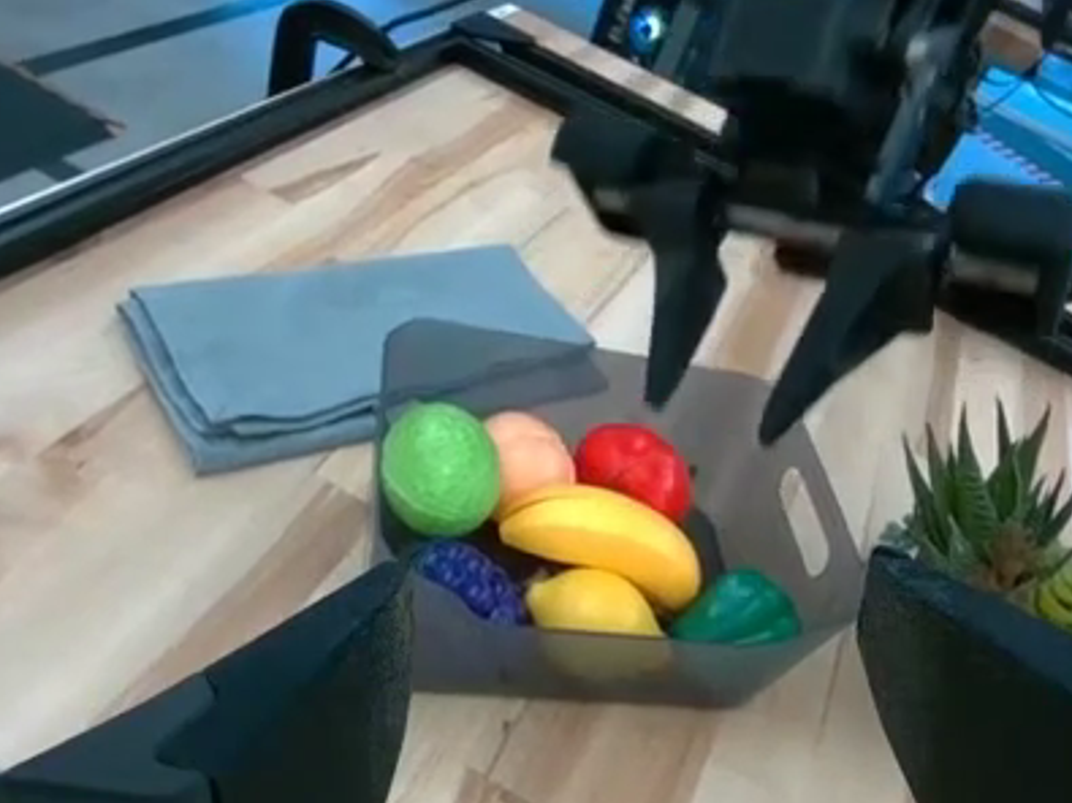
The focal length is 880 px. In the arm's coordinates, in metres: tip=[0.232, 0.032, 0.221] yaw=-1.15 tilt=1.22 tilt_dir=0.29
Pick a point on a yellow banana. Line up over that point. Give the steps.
Yellow banana: pixel (601, 535)
Spot straight below the gripper: below the picture
Offset right in the picture ≈ 0.069 m
Offset up in the picture ≈ 0.174 m
Picture right, in the arm's axes = (cos(yaw), sin(yaw)) = (cos(-1.15), sin(-1.15)) = (0.408, -0.913)
Picture up, in the arm's axes = (-sin(yaw), cos(yaw)) = (0.913, 0.408)
Move = offset right × picture right + offset up × picture up = 0.069 × (0.408, -0.913) + 0.174 × (0.913, 0.408) = (0.187, 0.008) m
Target = tip + move = (0.232, 0.032) + (0.187, 0.008) = (0.419, 0.040) m
Distance to move = √(0.187² + 0.008²) = 0.187 m
Lined up before the move (within 0.02 m)? 0.187 ≥ 0.02, so no
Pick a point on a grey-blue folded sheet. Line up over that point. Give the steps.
Grey-blue folded sheet: pixel (354, 354)
Spot straight below the gripper: below the picture
Offset right in the picture ≈ -0.046 m
Offset up in the picture ≈ 0.301 m
Picture right, in the arm's axes = (cos(yaw), sin(yaw)) = (cos(-1.15), sin(-1.15)) = (0.408, -0.913)
Picture up, in the arm's axes = (-sin(yaw), cos(yaw)) = (0.913, 0.408)
Move = offset right × picture right + offset up × picture up = -0.046 × (0.408, -0.913) + 0.301 × (0.913, 0.408) = (0.256, 0.165) m
Target = tip + move = (0.232, 0.032) + (0.256, 0.165) = (0.488, 0.197) m
Distance to move = √(0.256² + 0.165²) = 0.305 m
Lined up before the move (within 0.02 m)? 0.305 ≥ 0.02, so no
